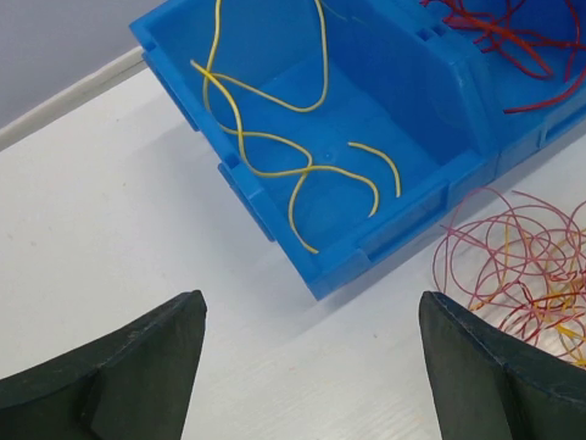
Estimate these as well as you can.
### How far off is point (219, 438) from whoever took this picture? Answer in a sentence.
In camera coordinates, point (219, 438) has a depth of 12.4 inches.

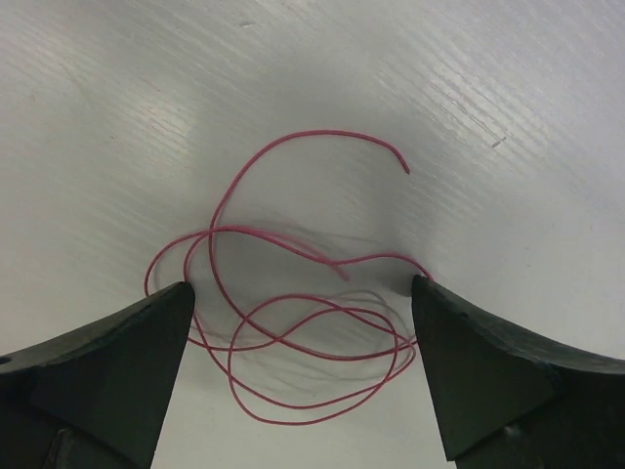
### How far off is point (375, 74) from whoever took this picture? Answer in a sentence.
In camera coordinates, point (375, 74) has a depth of 4.7 inches.

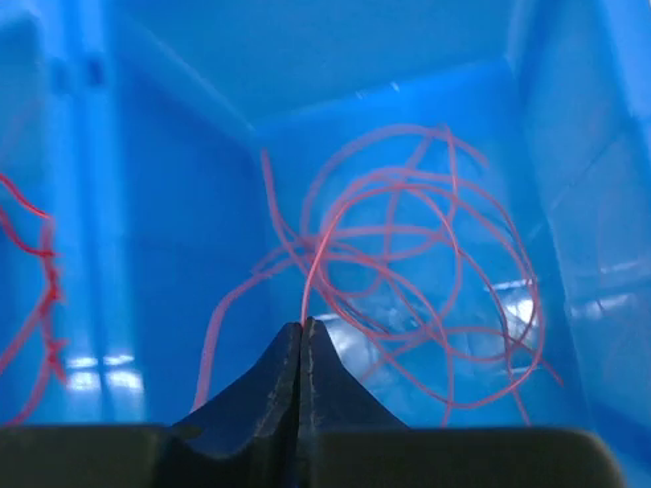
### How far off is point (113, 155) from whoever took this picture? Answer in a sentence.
In camera coordinates, point (113, 155) has a depth of 5.9 inches.

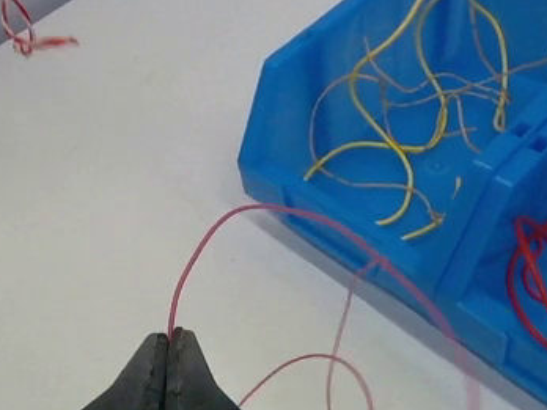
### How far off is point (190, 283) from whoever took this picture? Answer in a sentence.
In camera coordinates, point (190, 283) has a depth of 16.4 inches.

